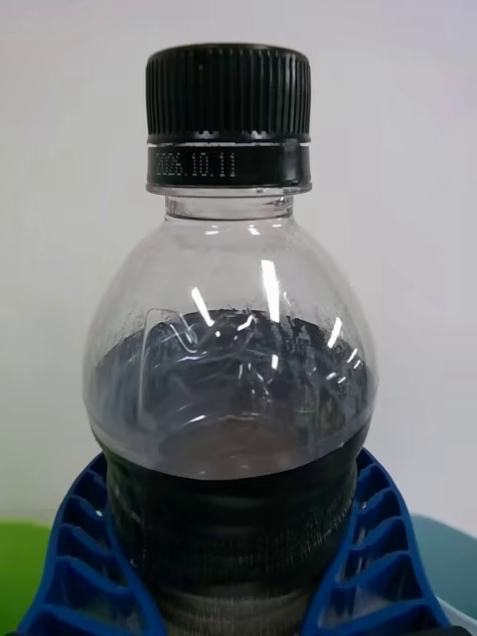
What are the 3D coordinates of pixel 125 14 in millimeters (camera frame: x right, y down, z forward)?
(-83, -227, 287)

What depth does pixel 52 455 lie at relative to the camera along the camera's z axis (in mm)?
333

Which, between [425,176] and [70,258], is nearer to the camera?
[70,258]

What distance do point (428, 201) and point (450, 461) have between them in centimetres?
36.8

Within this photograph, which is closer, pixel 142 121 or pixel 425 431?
pixel 142 121

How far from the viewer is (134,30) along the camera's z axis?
29.1 cm

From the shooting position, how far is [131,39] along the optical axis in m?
0.29

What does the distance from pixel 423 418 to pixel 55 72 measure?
21.49 inches

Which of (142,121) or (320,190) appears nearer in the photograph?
(142,121)

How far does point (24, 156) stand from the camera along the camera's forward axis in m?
0.28

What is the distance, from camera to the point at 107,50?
0.29 m

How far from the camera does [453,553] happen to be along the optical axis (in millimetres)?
453

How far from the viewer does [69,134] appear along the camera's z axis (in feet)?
0.95

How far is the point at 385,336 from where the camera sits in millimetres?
459

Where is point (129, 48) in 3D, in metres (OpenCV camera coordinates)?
(-0.081, -0.205, 0.292)

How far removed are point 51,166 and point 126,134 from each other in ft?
0.20

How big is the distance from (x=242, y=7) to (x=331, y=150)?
140 millimetres
